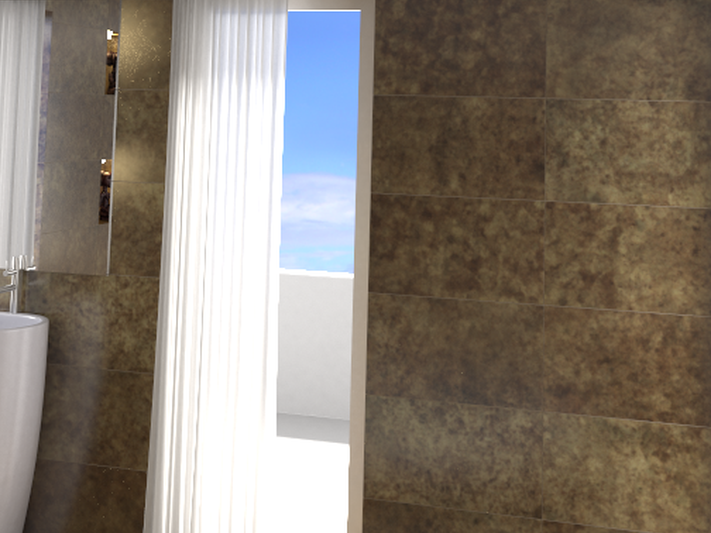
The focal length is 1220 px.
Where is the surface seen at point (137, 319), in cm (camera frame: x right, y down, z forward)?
(-83, 19, 484)

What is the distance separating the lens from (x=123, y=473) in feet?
16.1

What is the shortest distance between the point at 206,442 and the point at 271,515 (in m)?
0.35

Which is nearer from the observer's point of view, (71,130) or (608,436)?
(608,436)

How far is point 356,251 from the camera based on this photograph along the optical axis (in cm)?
466

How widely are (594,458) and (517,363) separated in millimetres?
397

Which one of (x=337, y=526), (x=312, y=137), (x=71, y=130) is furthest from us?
(x=312, y=137)

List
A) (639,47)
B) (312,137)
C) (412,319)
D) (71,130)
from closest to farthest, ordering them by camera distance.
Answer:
(639,47), (412,319), (71,130), (312,137)

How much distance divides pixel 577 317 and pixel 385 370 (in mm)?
717

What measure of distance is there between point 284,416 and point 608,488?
10.8 ft

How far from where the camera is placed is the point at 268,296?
4625mm

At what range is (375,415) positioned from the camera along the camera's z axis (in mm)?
4596

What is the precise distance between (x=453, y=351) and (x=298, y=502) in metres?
1.67

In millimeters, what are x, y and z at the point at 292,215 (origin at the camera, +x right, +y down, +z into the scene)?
(-988, -816, 19520)

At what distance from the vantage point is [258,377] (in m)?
4.66

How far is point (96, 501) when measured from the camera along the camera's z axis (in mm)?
4960

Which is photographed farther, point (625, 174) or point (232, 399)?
point (232, 399)

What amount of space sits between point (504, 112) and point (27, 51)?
1953 mm

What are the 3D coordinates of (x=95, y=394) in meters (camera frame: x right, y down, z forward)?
(-1.00, 0.47, 4.92)

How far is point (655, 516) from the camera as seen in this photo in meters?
4.34

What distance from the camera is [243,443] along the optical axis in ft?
15.5

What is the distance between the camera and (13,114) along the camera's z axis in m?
4.91

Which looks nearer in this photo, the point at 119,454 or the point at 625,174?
the point at 625,174
